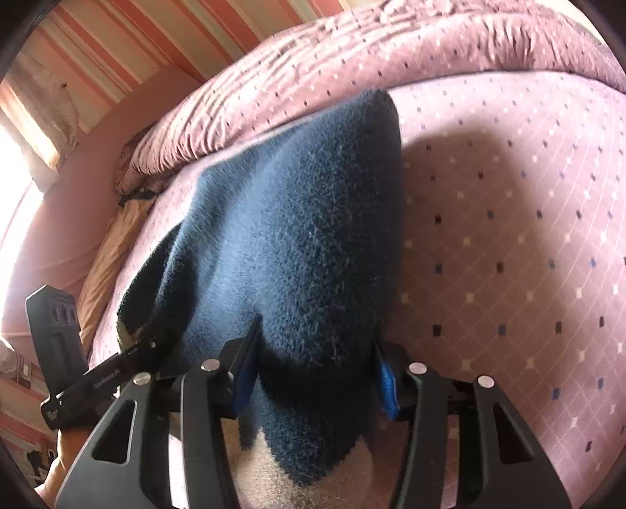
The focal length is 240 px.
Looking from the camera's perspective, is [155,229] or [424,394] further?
[155,229]

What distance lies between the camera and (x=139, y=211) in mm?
751

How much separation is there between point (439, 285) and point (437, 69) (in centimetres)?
40.1

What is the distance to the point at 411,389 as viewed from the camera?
2.69 inches

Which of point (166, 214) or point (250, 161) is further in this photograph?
point (166, 214)

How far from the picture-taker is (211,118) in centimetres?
51.3

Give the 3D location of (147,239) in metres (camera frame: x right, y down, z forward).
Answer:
(-0.495, -0.053, 0.595)

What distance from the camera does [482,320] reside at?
13.8 centimetres

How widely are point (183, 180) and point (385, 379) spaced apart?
0.78 meters

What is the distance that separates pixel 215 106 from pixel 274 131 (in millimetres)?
204

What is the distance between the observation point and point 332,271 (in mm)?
107

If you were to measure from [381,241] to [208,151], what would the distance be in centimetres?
66.9

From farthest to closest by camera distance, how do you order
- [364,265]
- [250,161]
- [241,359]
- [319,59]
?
[319,59]
[250,161]
[364,265]
[241,359]

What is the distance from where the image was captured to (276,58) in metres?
0.42

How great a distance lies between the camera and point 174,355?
0.558 feet

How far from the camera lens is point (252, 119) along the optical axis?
1.569 feet

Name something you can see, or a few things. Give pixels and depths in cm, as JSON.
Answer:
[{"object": "tan pillow", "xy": [114, 250], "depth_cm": 66.3}]

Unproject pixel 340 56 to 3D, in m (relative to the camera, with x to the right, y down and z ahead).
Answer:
(0.052, -0.381, 0.339)
